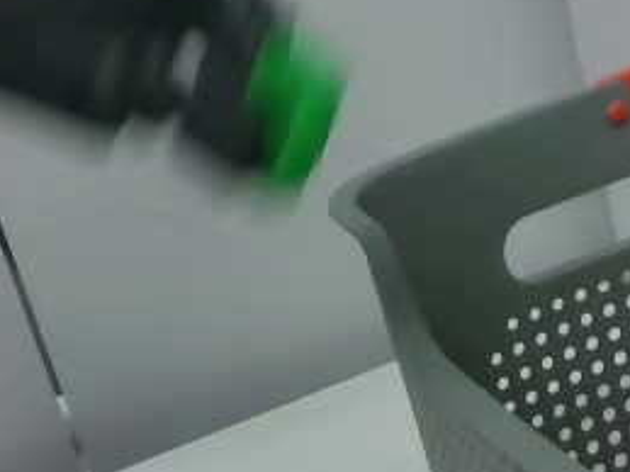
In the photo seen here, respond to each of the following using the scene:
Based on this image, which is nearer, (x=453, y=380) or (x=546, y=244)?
(x=453, y=380)

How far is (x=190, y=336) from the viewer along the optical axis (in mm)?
854

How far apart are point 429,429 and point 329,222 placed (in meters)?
0.384

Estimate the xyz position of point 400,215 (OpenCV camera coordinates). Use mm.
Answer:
(30, -7, 520)

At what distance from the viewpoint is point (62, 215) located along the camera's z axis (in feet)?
2.688

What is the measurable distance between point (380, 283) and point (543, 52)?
0.434 meters

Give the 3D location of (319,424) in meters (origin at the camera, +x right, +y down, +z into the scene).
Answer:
(0.003, 0.102, 0.789)

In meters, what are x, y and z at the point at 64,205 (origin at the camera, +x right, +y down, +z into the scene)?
(-0.139, -0.017, 0.819)

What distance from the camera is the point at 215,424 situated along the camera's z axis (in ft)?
2.844

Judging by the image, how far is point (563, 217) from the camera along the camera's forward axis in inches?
34.20

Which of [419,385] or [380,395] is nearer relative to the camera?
[419,385]

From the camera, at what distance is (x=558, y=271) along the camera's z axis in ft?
1.824

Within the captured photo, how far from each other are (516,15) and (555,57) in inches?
1.33

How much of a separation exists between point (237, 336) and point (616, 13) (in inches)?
11.02

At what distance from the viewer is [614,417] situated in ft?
1.876

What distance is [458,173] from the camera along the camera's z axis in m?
0.529

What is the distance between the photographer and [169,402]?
0.859 meters

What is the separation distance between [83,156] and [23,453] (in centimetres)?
16.8

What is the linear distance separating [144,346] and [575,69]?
0.296 meters

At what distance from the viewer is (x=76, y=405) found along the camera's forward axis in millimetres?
842
